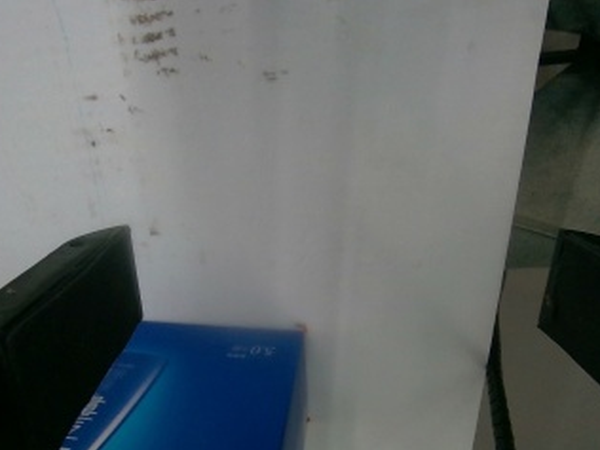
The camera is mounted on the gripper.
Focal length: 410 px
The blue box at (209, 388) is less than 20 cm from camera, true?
Nope.

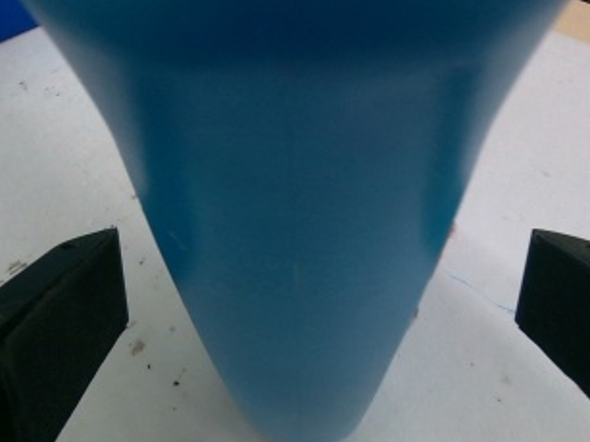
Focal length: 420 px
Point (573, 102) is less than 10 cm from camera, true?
Nope.

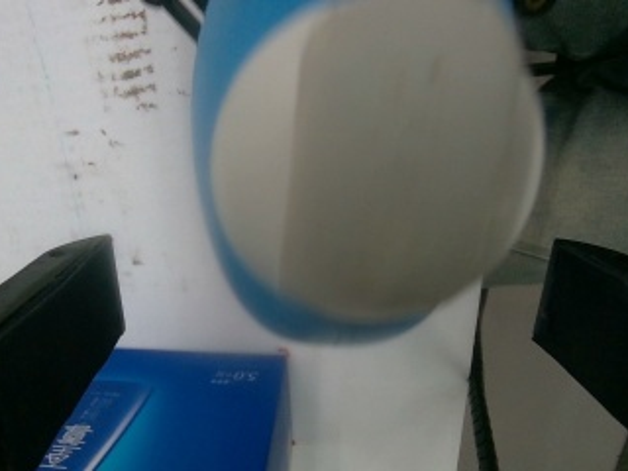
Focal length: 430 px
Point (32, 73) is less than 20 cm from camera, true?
Nope.

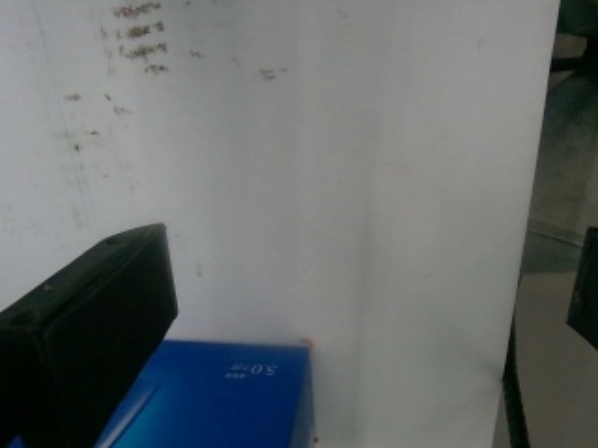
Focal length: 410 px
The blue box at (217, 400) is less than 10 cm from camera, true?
Nope.

